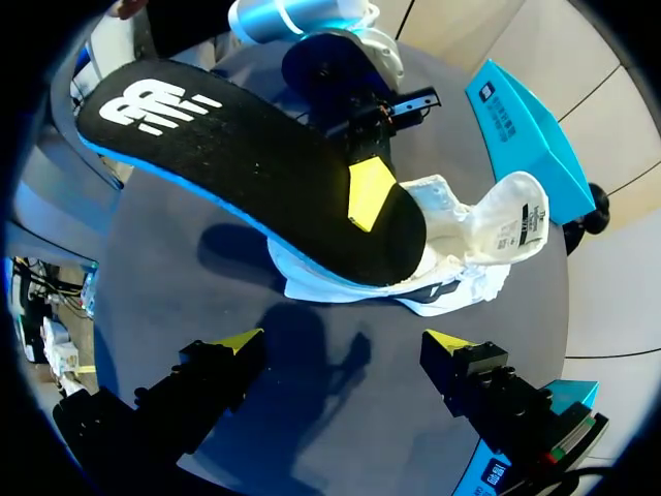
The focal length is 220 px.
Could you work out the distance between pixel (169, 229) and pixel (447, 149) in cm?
44.6

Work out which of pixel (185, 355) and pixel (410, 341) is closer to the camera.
pixel (185, 355)

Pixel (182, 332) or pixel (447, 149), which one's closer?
pixel (182, 332)

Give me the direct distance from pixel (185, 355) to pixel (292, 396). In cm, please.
17.5

